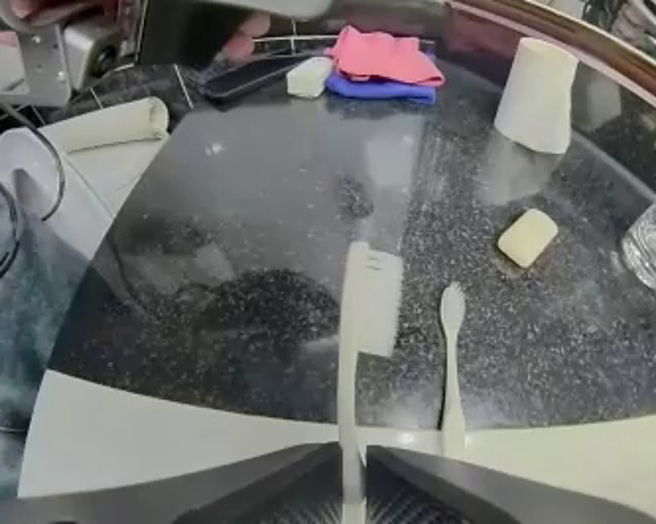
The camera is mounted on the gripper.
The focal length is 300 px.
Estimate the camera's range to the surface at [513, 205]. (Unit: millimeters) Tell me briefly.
From the lens, the surface at [513, 205] is about 236 mm away.
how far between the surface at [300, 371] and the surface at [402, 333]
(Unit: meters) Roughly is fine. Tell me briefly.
The distance from the surface at [300, 371] to the surface at [402, 333] is 0.07 m.
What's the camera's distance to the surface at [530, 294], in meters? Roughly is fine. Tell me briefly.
From the lens, the surface at [530, 294] is about 0.19 m away.
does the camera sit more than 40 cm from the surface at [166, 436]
No.
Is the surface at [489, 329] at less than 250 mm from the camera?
Yes.
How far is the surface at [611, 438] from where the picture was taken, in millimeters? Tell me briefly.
The surface at [611, 438] has a depth from the camera of 122 mm.
